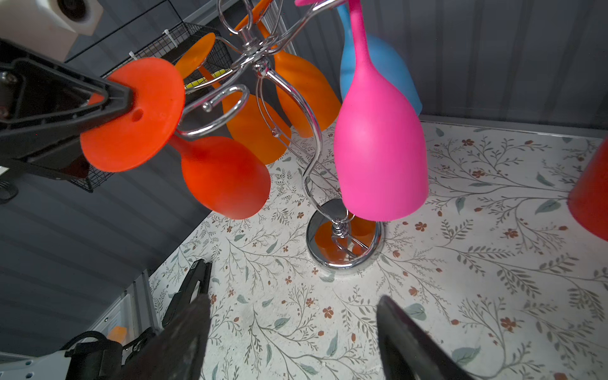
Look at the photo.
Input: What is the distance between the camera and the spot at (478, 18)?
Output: roughly 34.8 centimeters
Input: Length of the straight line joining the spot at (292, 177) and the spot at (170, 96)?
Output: roughly 46.1 centimeters
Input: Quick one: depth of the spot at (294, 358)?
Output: roughly 32.0 centimeters
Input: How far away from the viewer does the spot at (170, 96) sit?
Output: roughly 13.0 centimeters
